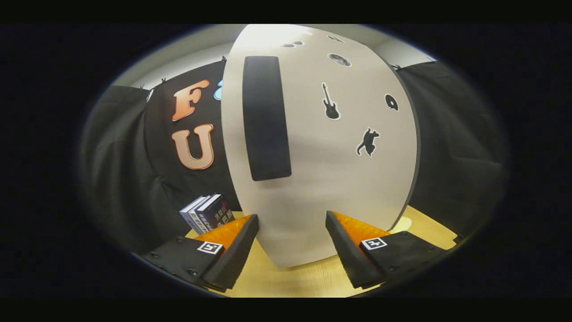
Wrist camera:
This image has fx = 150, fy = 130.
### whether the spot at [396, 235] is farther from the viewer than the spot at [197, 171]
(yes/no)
No.

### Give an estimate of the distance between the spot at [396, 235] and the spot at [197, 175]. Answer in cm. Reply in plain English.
The real-world distance between the spot at [396, 235] and the spot at [197, 175] is approximately 93.9 cm.

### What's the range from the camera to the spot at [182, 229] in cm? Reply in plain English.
The distance between the lens and the spot at [182, 229] is 77.6 cm.

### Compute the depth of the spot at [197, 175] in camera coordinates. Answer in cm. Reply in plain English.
The depth at the spot at [197, 175] is 76.5 cm.

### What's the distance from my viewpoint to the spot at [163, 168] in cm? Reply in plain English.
The distance from the camera to the spot at [163, 168] is 73.0 cm.

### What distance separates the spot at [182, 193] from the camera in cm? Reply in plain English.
The depth of the spot at [182, 193] is 77.9 cm.

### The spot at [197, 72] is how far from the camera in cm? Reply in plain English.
Measured from the camera, the spot at [197, 72] is 64.7 cm away.

